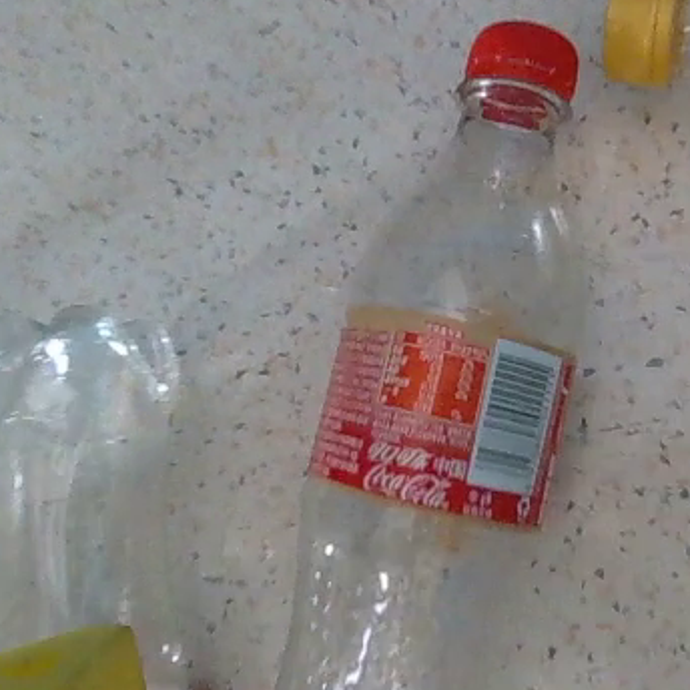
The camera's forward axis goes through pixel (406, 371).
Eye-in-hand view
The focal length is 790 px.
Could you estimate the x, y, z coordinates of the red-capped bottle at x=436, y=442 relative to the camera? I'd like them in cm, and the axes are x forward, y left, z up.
(17.7, -0.7, -1.6)

